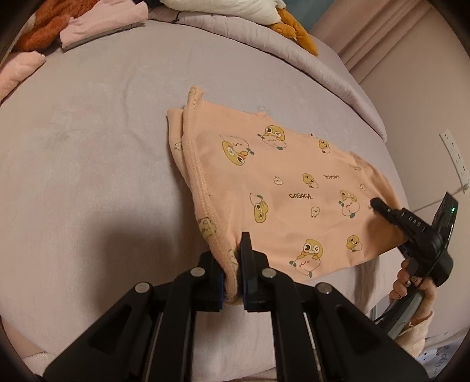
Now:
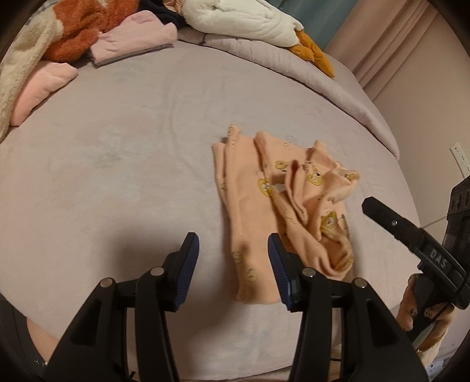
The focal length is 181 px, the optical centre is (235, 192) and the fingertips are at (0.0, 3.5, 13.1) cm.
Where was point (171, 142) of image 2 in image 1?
[122, 115]
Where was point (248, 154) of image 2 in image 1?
[210, 120]
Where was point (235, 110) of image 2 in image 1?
[199, 81]
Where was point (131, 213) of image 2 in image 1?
[69, 194]
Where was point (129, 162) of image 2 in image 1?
[76, 140]
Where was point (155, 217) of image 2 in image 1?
[93, 198]
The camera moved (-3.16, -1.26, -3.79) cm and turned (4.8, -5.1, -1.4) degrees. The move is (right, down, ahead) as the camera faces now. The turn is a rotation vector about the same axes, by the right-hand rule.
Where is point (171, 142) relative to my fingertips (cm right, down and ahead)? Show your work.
Same point in image 1: (122, 115)
Lens distortion: too large to triangulate
Depth by eye ≈ 22.3 cm
Right of the camera ≈ -8.5 cm
Down from the camera ≈ -6.6 cm
From the fingertips = (right, down, depth) − fingertips = (-8.5, -6.6, 22.3) − (0.0, 3.5, 13.1) = (-8.5, -10.1, 9.2) cm
Would the fingertips close on that exact spot? no
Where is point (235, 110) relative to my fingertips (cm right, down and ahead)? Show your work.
Same point in image 1: (199, 81)
Lens distortion: too large to triangulate
Depth by eye ≈ 30.6 cm
Right of the camera ≈ -0.1 cm
Down from the camera ≈ -14.9 cm
From the fingertips = (right, down, depth) − fingertips = (-0.1, -14.9, 30.6) − (0.0, 3.5, 13.1) = (-0.1, -18.4, 17.5) cm
Would the fingertips close on that exact spot? no
